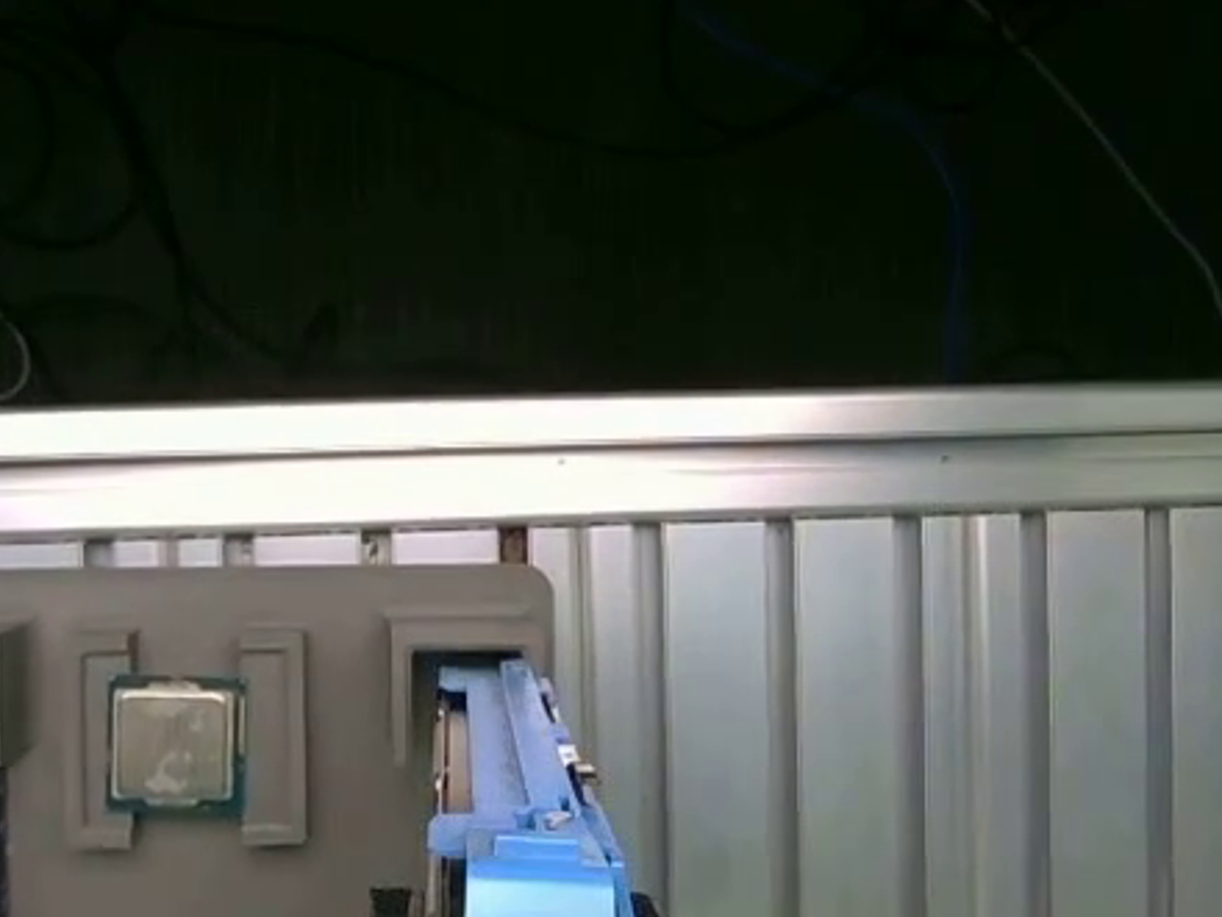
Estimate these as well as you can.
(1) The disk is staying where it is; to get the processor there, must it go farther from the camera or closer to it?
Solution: closer
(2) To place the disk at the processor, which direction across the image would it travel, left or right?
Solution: left
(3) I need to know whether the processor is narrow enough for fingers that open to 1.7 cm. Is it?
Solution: No.
